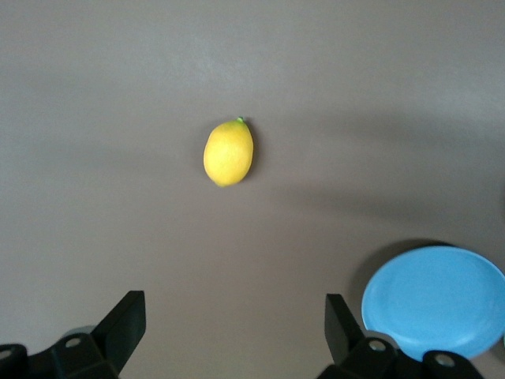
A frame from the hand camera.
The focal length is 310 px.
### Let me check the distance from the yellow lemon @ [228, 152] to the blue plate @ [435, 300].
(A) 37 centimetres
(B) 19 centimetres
(A)

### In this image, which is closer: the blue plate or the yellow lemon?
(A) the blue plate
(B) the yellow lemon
(B)

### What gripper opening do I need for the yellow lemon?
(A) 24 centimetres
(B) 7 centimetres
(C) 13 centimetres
(B)

